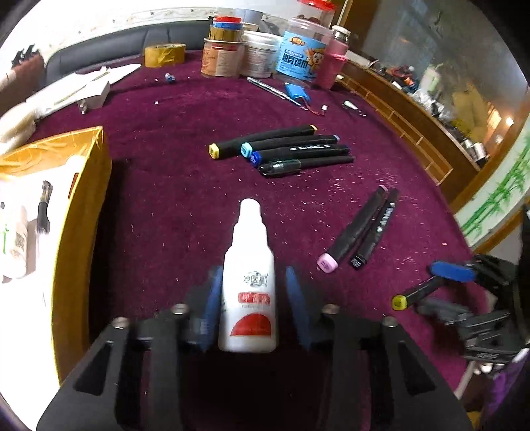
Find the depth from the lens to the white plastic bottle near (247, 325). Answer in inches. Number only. 3.5
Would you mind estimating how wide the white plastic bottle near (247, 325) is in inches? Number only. 1.1
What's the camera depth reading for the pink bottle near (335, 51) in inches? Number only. 12.9
